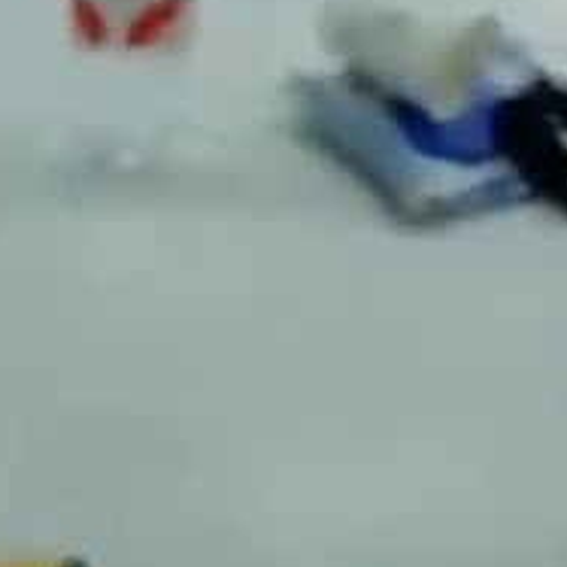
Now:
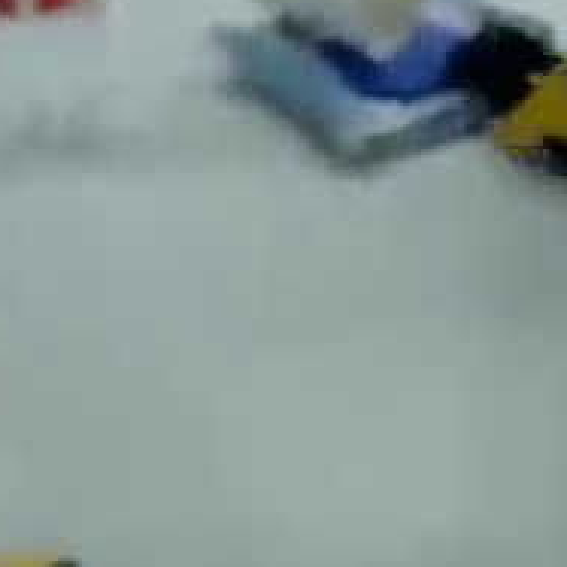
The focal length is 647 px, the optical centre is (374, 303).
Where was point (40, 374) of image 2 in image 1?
[106, 393]
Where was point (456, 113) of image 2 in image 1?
[515, 179]
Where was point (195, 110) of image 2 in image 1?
[265, 152]
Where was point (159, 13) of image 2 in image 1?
[232, 52]
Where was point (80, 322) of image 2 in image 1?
[148, 348]
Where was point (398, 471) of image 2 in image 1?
[443, 516]
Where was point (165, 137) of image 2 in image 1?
[236, 176]
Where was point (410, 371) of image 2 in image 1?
[460, 422]
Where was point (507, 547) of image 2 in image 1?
out of view
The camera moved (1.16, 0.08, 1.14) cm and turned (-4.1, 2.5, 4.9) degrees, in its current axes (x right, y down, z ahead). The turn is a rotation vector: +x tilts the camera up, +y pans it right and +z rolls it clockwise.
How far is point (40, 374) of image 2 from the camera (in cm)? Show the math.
In image 1: (106, 393)
Lens distortion: too large to triangulate
Depth ≈ 18.5 cm
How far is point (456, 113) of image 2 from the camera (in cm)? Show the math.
In image 1: (515, 179)
Lens distortion: too large to triangulate
Depth ≈ 32.4 cm
